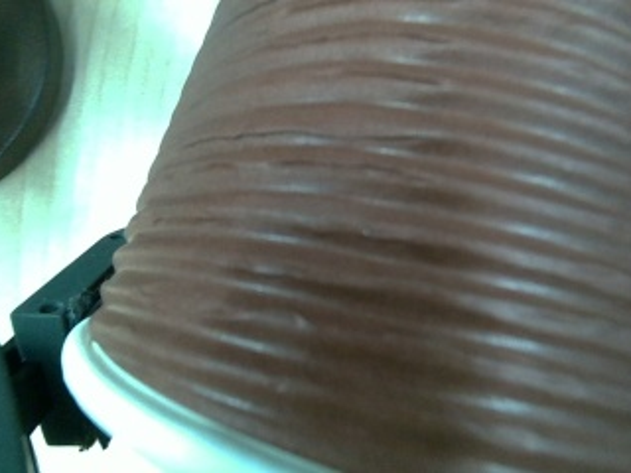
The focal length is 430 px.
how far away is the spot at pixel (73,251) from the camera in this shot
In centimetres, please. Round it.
about 15cm
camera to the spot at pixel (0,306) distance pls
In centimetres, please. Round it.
about 14cm
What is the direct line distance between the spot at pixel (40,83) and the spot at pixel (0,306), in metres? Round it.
about 0.08m
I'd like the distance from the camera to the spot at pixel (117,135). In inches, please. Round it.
about 6in
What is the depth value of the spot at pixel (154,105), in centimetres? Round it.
about 15cm
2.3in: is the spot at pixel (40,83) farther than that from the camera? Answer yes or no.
yes
